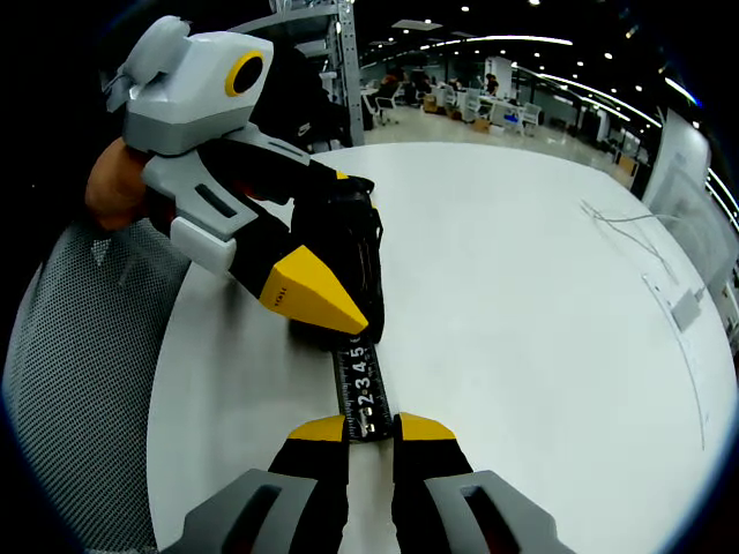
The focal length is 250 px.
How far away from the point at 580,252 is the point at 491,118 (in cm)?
424.0

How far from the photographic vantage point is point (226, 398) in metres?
0.136

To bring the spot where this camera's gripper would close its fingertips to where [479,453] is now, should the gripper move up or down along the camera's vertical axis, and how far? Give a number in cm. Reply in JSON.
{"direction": "down", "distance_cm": 2.5}

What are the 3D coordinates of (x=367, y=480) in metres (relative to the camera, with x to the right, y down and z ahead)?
(-0.002, 0.099, 0.103)

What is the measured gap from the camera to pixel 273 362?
0.503 ft

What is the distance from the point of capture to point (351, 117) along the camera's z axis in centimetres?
75.6

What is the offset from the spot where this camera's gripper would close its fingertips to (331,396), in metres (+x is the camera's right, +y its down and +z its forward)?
(-0.028, 0.000, 0.012)

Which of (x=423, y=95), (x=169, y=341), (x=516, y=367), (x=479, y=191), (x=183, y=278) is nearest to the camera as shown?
(x=516, y=367)

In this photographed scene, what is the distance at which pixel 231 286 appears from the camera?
20.5 centimetres

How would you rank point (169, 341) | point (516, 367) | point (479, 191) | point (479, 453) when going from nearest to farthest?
point (479, 453) < point (516, 367) < point (169, 341) < point (479, 191)

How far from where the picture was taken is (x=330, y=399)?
136mm

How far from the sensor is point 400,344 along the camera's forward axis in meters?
0.156

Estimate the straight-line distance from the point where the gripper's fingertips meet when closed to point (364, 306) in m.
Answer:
0.057

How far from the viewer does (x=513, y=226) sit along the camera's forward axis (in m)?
0.226

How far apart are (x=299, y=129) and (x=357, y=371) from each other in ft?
3.069

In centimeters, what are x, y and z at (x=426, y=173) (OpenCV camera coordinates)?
(8.1, -17.7, 32.1)

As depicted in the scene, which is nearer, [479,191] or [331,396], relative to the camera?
[331,396]

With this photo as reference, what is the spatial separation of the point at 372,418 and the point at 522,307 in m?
0.134

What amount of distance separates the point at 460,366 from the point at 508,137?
4.140 metres

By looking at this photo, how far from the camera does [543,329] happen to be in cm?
14.5

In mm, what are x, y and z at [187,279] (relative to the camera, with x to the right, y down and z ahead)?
(-209, -17, 221)

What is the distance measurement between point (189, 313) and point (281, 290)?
16.1cm

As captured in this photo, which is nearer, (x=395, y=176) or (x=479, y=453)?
(x=479, y=453)

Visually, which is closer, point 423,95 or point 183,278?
point 183,278

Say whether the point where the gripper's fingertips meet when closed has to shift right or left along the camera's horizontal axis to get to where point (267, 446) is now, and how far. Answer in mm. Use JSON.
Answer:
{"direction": "left", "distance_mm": 66}

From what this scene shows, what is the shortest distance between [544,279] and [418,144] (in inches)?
15.68

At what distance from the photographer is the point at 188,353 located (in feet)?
0.523
